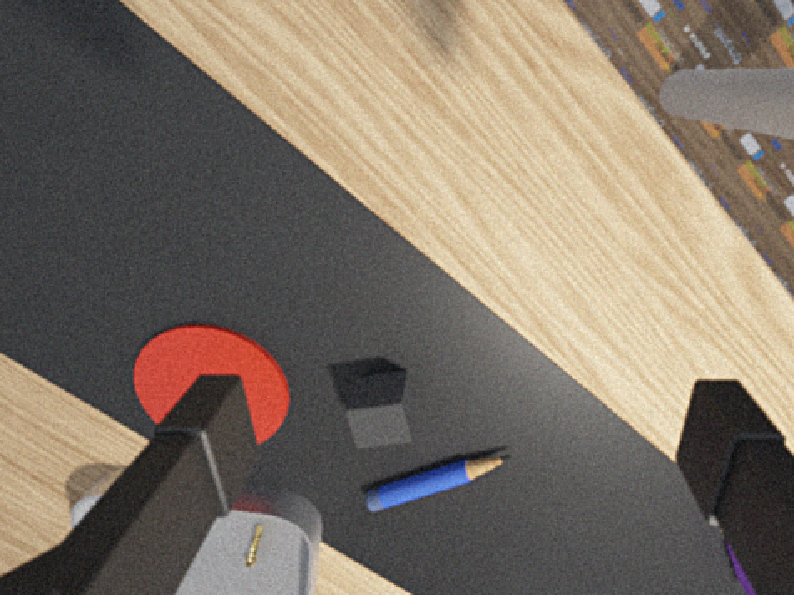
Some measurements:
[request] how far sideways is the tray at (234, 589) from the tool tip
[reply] Left 182 millimeters
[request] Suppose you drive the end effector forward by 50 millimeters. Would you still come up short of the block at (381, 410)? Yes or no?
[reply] Yes
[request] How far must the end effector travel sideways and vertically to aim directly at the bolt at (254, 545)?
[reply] Left 154 millimeters; down 249 millimeters
